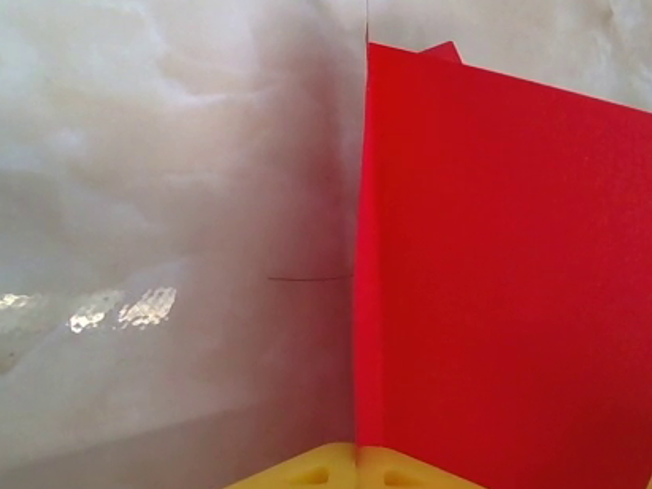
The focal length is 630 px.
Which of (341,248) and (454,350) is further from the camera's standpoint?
(341,248)

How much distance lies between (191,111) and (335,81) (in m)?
0.035

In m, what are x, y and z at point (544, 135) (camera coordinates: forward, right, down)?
(0.097, 0.035, -0.017)

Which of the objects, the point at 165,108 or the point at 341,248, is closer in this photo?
the point at 165,108

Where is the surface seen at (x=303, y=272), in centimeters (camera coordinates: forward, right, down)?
(12.4, -0.4, 0.5)

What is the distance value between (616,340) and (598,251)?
0.015m

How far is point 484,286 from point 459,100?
0.103ft

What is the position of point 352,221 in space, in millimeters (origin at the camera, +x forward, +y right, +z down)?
(132, 6, -5)

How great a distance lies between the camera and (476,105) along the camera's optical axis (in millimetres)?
103

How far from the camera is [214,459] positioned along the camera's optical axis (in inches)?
4.31

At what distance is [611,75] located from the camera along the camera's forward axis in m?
0.206

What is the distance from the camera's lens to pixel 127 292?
102 mm

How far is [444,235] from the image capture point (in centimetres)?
10.5

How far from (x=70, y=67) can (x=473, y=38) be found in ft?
0.340

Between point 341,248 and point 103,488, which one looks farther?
point 341,248

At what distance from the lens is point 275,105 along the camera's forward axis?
0.400ft

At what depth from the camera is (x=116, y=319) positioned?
0.331 ft

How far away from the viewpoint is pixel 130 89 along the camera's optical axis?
0.343ft

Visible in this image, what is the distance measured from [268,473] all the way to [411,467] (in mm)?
19

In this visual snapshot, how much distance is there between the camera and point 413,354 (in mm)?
107

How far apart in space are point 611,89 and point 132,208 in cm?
17.0
